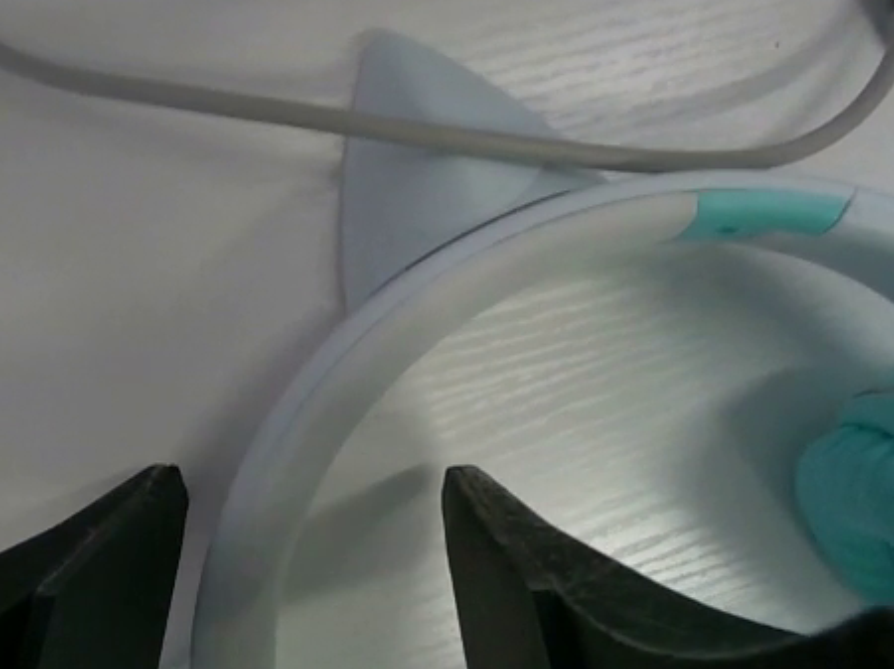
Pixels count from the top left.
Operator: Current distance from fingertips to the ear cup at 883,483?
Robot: Approx. 9.7 centimeters
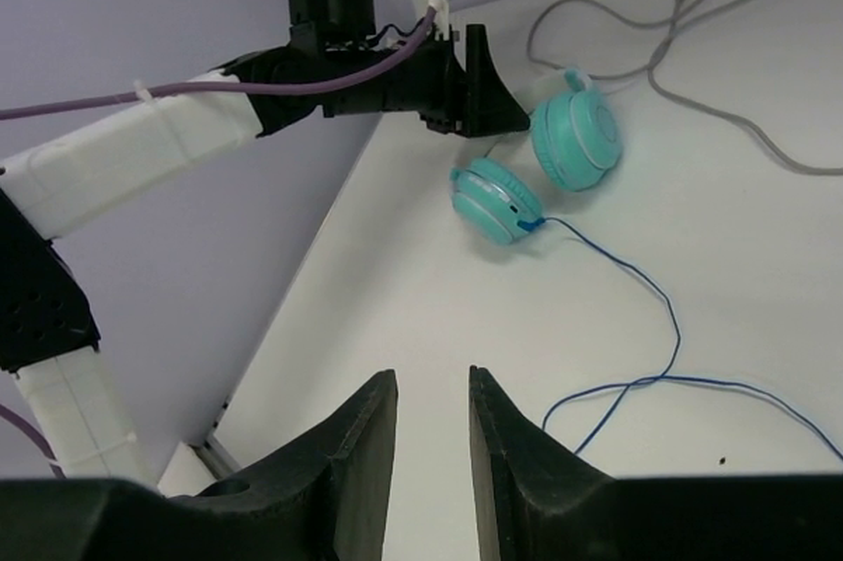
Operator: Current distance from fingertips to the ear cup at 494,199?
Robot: Approx. 35.1 centimeters
